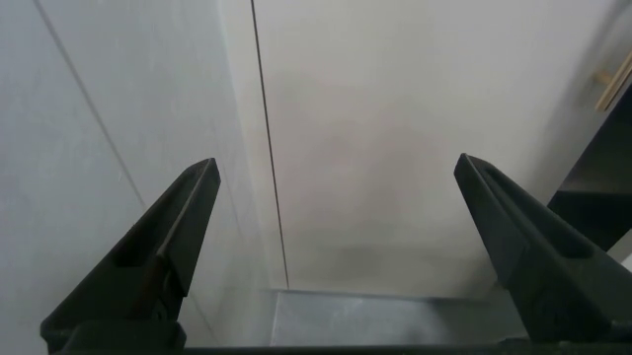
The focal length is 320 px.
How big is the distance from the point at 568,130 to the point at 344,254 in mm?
365

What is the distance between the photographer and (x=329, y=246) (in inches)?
21.49

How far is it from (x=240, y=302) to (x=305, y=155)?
8.94 inches

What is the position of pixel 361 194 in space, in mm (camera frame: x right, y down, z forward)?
(66, 18, 453)

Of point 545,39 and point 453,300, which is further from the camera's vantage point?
point 453,300

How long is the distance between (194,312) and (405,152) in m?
0.294

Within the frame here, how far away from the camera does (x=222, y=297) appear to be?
1.234 ft

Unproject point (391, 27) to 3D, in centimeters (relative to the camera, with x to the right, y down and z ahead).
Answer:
(7.0, -14.3, 29.3)

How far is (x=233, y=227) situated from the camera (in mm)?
393

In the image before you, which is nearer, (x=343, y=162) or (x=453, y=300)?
(x=343, y=162)

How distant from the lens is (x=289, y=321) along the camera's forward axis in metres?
0.718

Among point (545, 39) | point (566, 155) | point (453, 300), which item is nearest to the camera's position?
point (545, 39)

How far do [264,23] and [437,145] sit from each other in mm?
241

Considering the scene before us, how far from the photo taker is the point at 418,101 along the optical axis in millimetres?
346

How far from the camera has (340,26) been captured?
0.293 metres

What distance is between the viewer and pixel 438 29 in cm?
29.3

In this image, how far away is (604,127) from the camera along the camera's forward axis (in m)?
0.366

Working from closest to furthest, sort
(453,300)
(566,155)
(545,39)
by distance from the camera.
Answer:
(545,39) < (566,155) < (453,300)

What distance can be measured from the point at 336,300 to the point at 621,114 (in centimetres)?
60.8

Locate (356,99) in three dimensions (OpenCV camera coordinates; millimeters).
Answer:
(45, -89, 345)

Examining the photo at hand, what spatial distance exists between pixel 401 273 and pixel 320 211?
9.18 inches

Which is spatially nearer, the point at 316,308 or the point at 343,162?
the point at 343,162

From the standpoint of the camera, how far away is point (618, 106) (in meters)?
0.343
